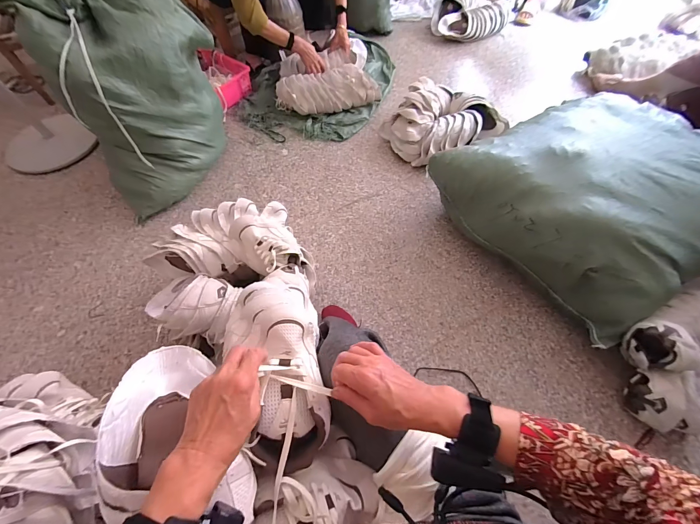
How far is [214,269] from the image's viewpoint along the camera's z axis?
80.2cm

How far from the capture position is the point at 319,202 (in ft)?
3.889

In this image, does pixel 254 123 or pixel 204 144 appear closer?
pixel 204 144

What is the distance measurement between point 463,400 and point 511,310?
74.5 centimetres

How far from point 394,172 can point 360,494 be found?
1119mm

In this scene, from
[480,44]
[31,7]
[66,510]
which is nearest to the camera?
[66,510]

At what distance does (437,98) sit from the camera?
1327 millimetres

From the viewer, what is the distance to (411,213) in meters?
1.168

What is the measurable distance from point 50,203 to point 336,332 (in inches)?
52.61

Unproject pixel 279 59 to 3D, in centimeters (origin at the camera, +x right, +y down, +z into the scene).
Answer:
(-34.5, -98.9, 149.5)

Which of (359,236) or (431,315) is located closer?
(431,315)

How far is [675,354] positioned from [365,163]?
111.4 centimetres

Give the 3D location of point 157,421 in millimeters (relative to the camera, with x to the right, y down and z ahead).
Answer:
(-246, 204, 393)

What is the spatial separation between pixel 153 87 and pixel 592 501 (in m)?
1.265

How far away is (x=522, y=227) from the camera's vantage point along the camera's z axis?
85.7 centimetres

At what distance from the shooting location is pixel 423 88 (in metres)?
1.352

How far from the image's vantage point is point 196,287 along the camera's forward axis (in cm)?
73.4

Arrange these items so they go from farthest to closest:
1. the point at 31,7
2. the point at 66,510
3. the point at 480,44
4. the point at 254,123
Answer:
the point at 480,44
the point at 254,123
the point at 31,7
the point at 66,510

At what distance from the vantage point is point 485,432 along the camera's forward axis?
0.987 ft

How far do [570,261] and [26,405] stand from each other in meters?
1.185

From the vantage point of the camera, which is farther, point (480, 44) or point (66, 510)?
point (480, 44)

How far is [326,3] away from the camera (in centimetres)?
146.9

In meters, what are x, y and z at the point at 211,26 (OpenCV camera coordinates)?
(-0.688, -1.169, 1.521)
